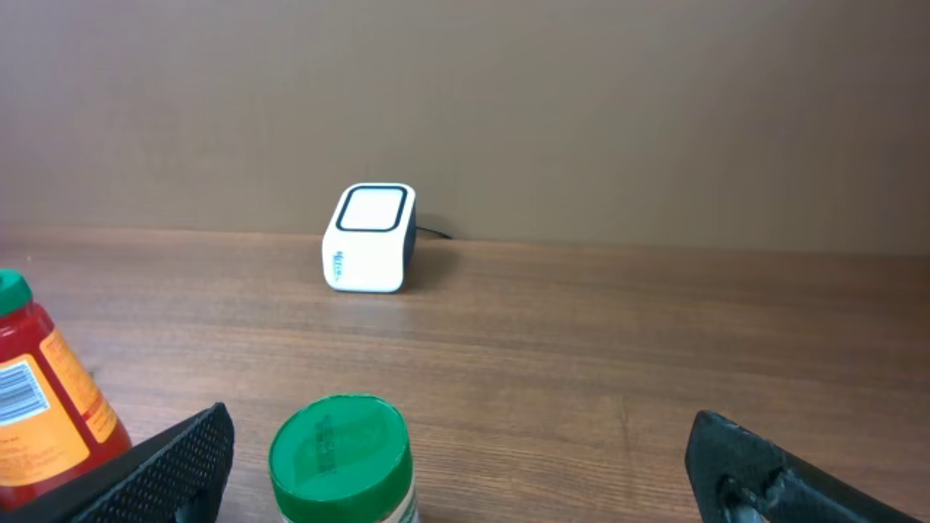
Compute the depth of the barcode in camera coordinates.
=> 237 mm
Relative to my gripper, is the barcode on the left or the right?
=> Left
